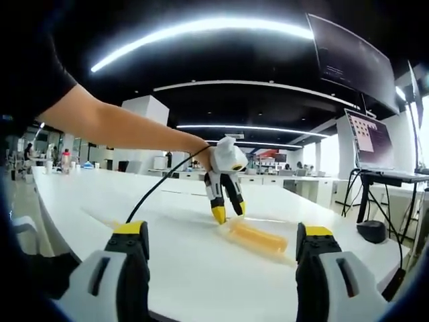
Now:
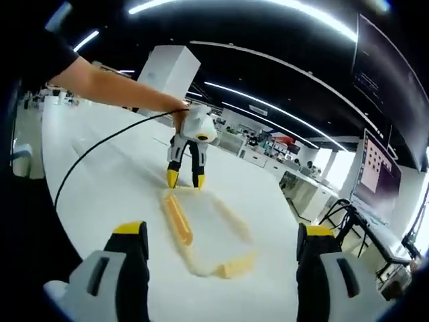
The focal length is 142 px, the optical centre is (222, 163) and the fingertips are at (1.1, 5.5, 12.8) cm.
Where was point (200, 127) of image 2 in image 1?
[234, 158]
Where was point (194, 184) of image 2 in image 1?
[237, 213]
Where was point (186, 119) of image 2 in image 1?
[214, 154]
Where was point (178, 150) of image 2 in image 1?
[217, 186]
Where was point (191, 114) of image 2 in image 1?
[221, 148]
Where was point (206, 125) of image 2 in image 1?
[239, 154]
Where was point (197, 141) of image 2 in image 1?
[229, 173]
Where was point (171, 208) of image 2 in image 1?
[248, 235]
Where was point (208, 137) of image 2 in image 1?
[242, 165]
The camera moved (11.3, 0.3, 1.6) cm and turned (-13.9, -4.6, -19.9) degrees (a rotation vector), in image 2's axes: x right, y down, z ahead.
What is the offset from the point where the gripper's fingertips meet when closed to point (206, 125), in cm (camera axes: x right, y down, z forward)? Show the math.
Same point in image 1: (239, 154)
Lens distortion: small
Without the rotation = (239, 154) rotated by (13.9, 4.6, 19.9) degrees = (260, 127)
Parallax in x = 260 − 206 = 54 px
Pixels from centre = 260 − 222 = 38 px
Depth = (focal length × move right − pixels from centre × move ahead) / parallax = (142 × 11.3 − 38 × 1.6) / 54 = (1604.6 − 60.8) / 54 = 1543.8 / 54 = 28.6 cm
Right of the camera ≈ -3.4 cm
Down from the camera ≈ -8.0 cm
From the fingertips = (right, down, depth) − fingertips = (-3.4, -8.0, 28.6) − (1.1, 5.5, 12.8) = (-4.5, -13.5, 15.8) cm
Between the fingers? no
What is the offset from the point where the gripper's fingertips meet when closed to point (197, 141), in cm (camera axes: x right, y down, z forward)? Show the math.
Same point in image 1: (229, 173)
Lens distortion: small
Without the rotation = (229, 173) rotated by (13.9, 4.6, 19.9) degrees = (243, 143)
Parallax in x = 243 − 197 = 46 px
Pixels from centre = 243 − 222 = 21 px
Depth = (focal length × move right − pixels from centre × move ahead) / parallax = (142 × 11.3 − 21 × 1.6) / 46 = (1604.6 − 33.6) / 46 = 1571 / 46 = 34.2 cm
Right of the camera = (x − centre x) × depth / focal length = (197 − 222) × 34.2 / 142 = -6.0 cm
Down from the camera = (y − centre y) × depth / focal length = (141 − 163) × 34.2 / 142 = -5.3 cm
From the fingertips = (right, down, depth) − fingertips = (-6.0, -5.3, 34.2) − (1.1, 5.5, 12.8) = (-7.1, -10.8, 21.4) cm
Between the fingers? no
